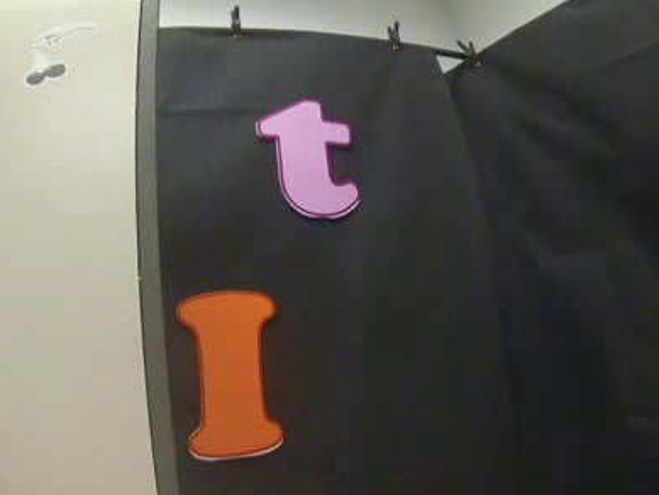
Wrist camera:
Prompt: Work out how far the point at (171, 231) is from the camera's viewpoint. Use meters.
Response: The distance between the camera and the point at (171, 231) comes out to 0.893 m.

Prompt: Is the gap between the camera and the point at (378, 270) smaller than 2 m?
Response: yes

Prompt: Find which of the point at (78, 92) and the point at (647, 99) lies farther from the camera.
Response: Ranking the point at (78, 92) and the point at (647, 99) by depth, the farther comes out as the point at (647, 99).

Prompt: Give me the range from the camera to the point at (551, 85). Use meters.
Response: The depth of the point at (551, 85) is 1.078 m.

